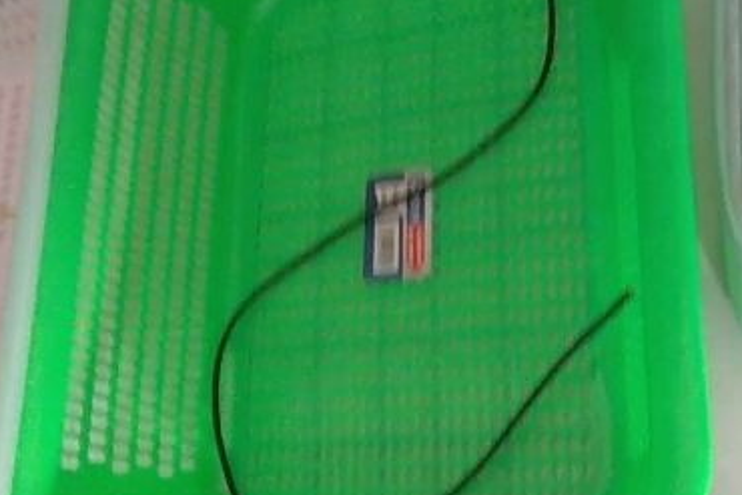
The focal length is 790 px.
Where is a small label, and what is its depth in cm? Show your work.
Pixel: (400, 199)
Endpoints: (398, 175), (398, 279)
Size in the image = 279 - 175 = 104 px
True size ≈ 5.3 cm
Depth = focal length * true size / size in the image = 790 * 5.3 / 104 = 40.3 cm
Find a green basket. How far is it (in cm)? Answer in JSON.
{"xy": [279, 45], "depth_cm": 42.6}
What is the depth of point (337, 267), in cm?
38.8
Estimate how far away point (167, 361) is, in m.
0.366
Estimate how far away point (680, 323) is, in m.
0.239
